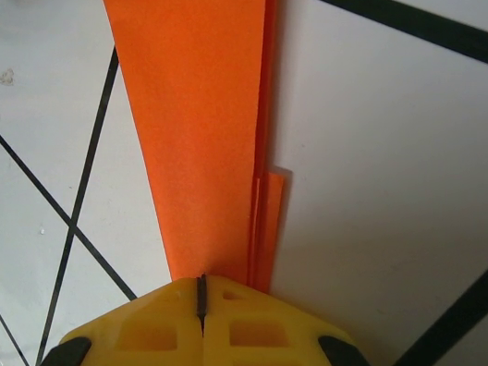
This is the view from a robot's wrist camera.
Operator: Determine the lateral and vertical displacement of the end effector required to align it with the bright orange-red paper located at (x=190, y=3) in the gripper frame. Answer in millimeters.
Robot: Left: 3 millimeters, up: 68 millimeters.
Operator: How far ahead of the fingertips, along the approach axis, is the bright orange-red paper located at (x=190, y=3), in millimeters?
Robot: Approx. 23 millimeters.
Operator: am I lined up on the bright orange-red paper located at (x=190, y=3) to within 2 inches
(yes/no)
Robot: No
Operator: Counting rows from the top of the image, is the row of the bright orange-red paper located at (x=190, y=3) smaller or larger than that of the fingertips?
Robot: Smaller.
